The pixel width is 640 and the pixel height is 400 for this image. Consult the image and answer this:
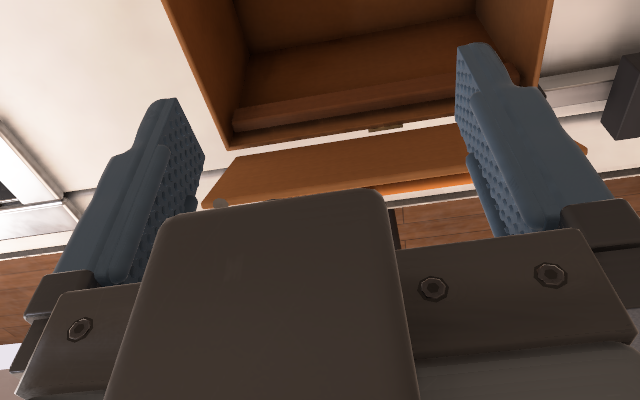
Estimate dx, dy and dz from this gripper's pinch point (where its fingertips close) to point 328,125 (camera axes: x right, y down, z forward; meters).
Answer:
(0.008, -0.033, 0.233)

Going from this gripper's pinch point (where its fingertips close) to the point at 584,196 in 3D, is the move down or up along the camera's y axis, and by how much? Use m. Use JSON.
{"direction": "down", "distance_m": 0.033}

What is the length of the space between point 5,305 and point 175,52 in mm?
2832

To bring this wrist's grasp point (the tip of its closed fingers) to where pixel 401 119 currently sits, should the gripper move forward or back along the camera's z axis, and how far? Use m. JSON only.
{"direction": "forward", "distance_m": 0.219}

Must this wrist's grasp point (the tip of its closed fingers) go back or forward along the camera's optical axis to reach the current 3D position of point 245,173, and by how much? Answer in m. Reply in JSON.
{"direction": "forward", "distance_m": 0.188}

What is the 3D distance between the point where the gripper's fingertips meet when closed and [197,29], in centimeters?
24.4

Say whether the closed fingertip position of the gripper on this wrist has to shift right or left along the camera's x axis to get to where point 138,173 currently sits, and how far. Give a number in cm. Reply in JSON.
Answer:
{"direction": "left", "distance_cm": 5.1}

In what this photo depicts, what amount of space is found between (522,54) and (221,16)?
27.7cm

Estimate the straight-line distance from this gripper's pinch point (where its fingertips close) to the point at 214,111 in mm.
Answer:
233

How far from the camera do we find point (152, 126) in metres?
0.14

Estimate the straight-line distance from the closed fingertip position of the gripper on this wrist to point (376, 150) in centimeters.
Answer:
18.8

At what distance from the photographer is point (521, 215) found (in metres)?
0.09

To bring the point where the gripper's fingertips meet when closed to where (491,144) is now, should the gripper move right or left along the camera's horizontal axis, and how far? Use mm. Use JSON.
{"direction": "right", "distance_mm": 43}

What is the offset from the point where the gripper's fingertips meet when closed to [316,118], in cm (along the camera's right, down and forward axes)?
(-0.3, -4.0, 23.4)

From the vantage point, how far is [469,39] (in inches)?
17.53

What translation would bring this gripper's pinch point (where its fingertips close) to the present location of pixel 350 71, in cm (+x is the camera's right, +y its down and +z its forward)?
(3.2, -9.9, 29.0)

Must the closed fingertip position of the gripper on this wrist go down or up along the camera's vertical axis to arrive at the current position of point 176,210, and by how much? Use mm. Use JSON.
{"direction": "down", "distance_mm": 37}

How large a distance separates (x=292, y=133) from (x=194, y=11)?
12.6 cm

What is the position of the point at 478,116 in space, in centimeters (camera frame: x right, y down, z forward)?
(4.2, -2.2, 11.5)

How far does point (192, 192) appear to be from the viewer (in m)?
0.15
